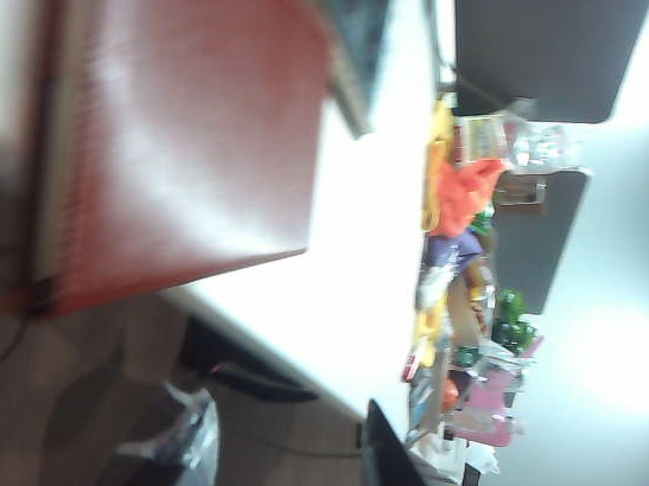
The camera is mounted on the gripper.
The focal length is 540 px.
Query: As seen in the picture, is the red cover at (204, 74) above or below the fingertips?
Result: above
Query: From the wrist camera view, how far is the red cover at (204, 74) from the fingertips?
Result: 15.8 centimetres
